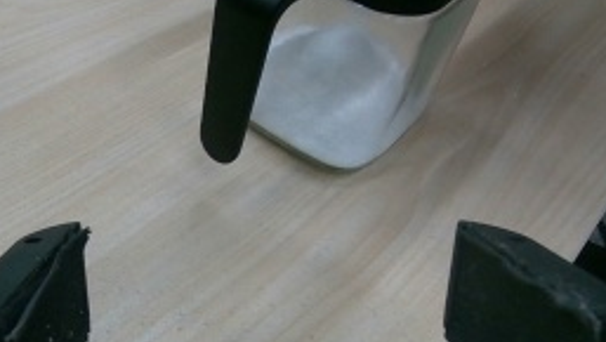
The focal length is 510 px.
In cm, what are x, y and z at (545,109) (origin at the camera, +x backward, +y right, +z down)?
(-25.2, 10.8, -2.7)

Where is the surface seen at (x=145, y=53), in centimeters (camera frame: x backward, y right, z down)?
(-22.7, -7.1, -5.3)

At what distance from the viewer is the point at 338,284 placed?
164mm

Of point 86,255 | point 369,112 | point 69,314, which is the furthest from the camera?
point 369,112

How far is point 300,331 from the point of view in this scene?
0.494ft

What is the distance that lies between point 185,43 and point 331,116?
8.8cm

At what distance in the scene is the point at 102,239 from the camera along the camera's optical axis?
15.8cm

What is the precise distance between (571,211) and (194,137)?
0.480 ft

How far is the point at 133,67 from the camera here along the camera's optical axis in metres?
0.22

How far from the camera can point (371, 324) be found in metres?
0.16

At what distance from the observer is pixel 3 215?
0.511 feet

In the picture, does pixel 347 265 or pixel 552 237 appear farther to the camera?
pixel 552 237

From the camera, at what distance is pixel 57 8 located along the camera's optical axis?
0.24m

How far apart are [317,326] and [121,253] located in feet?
0.21

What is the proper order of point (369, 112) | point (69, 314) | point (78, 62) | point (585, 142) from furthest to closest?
point (585, 142), point (78, 62), point (369, 112), point (69, 314)

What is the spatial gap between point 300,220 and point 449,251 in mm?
52

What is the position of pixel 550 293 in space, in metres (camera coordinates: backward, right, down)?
(-0.076, 0.034, 0.017)

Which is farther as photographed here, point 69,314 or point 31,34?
point 31,34

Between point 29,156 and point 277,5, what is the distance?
0.11 m

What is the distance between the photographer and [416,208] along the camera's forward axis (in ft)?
0.64

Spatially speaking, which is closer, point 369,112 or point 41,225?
point 41,225

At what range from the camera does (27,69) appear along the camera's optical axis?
0.675ft

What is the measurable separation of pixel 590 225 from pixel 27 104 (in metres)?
0.22
